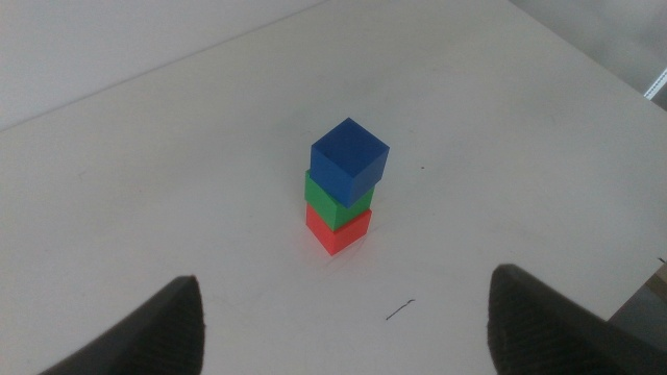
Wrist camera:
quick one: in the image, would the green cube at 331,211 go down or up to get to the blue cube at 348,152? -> up
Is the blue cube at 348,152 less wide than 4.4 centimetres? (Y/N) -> N
